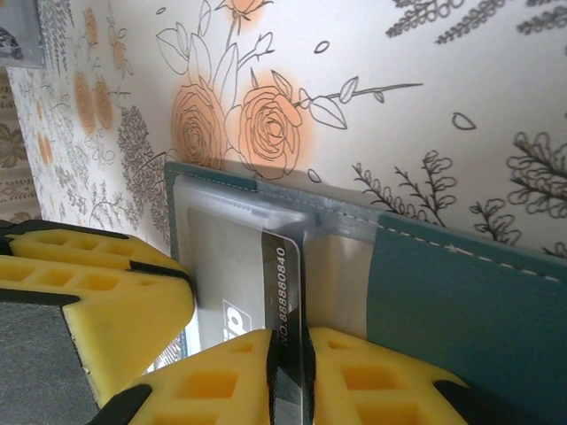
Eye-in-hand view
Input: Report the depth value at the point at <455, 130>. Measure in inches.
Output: 2.4
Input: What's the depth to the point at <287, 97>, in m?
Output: 0.089
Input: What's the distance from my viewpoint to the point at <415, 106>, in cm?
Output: 6.5
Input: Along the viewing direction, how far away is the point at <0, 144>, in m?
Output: 0.522
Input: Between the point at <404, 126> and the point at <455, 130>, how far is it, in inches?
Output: 0.4
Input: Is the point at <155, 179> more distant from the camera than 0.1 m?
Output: Yes.
